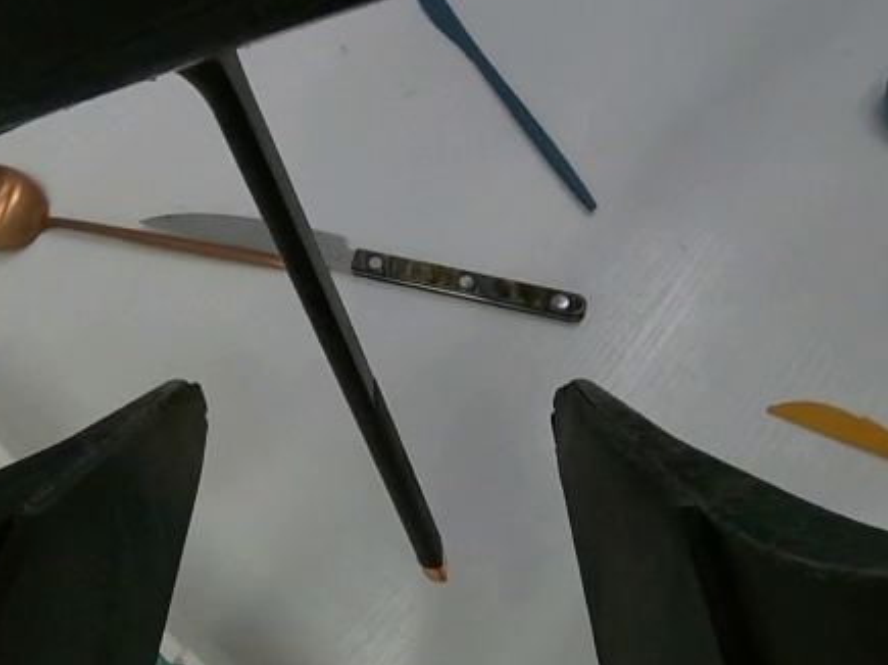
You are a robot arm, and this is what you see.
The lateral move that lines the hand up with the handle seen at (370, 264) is 1.1 centimeters left.
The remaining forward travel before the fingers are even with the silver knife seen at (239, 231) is 20.8 centimeters.
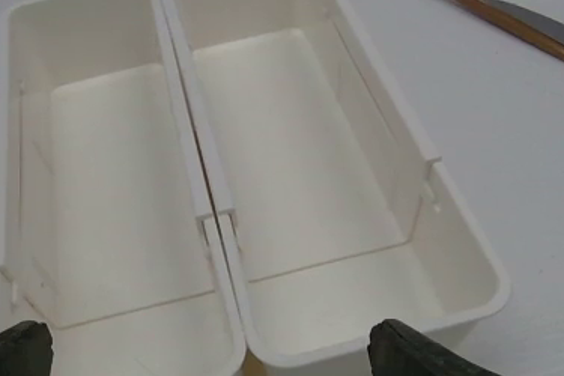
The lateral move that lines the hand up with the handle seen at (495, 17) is 17.6 centimeters right.
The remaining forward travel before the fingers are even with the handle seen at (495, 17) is 27.8 centimeters.
